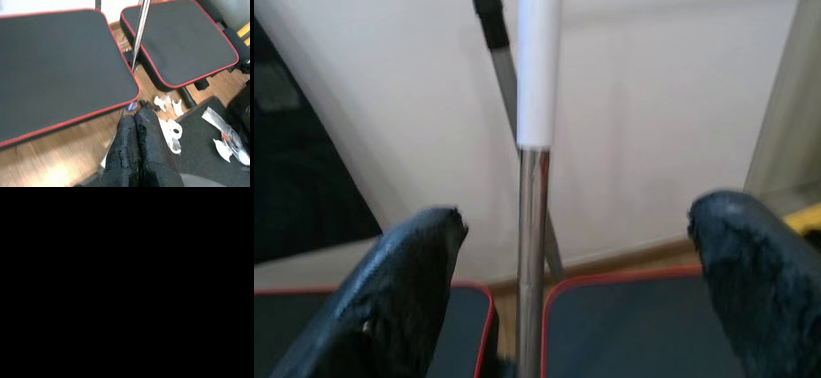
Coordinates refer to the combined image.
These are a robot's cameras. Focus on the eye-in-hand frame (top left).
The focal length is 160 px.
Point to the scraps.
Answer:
(170, 130)

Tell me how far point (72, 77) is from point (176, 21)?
374 mm

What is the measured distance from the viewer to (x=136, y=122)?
8.4cm

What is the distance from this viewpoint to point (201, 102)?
0.971m

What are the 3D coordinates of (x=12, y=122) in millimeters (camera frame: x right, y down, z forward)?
(-200, 51, 272)

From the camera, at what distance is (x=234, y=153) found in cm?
88.1

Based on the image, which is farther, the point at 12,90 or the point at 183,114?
the point at 183,114

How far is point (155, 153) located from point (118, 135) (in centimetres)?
2.1

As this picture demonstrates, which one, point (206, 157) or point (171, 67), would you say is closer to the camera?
point (171, 67)

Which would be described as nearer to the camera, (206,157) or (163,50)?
(163,50)

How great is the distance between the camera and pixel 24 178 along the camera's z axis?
2.020ft

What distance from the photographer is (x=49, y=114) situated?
11.52 inches

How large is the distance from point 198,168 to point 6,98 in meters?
0.869

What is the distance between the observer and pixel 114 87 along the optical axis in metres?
0.355

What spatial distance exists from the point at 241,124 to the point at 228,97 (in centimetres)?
28.3

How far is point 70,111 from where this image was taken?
30.6 cm

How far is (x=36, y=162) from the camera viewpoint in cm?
64.3

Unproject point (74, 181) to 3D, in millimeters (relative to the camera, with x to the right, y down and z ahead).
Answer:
(-221, 373, 653)
